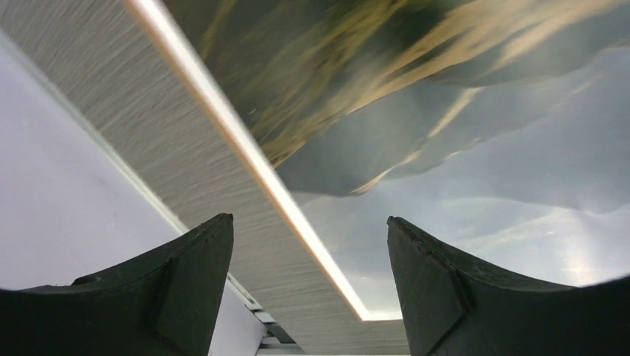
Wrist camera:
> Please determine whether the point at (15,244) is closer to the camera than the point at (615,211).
no
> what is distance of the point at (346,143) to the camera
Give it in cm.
21.2 cm
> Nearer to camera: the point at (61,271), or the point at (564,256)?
the point at (564,256)
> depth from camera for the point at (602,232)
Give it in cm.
19.9 cm
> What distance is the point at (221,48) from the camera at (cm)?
19.5 cm
